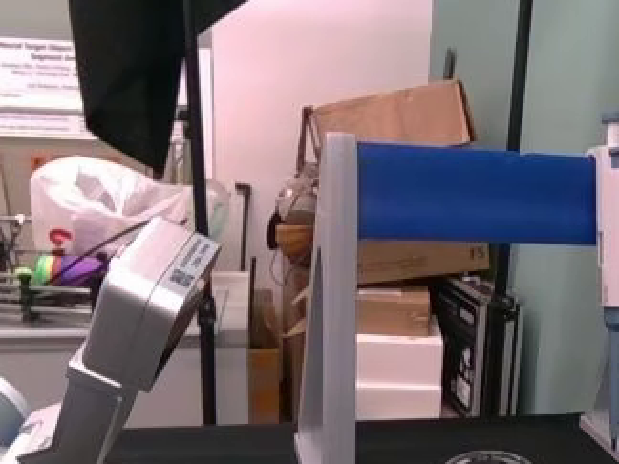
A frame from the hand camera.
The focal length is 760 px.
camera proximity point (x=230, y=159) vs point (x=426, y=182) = point (x=426, y=182)
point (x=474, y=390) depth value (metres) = 1.65
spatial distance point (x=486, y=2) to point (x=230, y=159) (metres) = 1.04
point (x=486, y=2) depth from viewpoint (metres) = 2.09
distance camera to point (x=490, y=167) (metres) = 0.55
